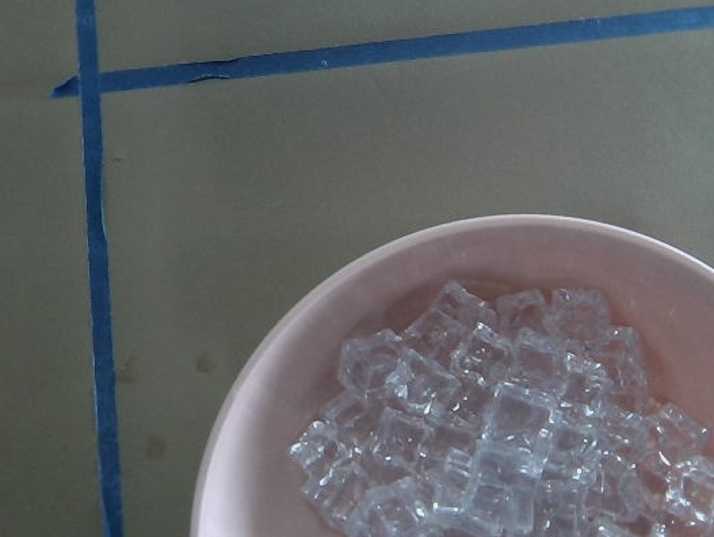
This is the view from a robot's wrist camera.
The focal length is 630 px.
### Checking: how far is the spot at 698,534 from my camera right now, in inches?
9.2 in

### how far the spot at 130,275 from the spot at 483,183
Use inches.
6.8 in

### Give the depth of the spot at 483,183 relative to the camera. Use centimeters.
28.9 cm

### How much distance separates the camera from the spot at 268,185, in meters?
0.298 m

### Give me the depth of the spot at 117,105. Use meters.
0.307 m

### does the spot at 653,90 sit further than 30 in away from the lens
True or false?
false

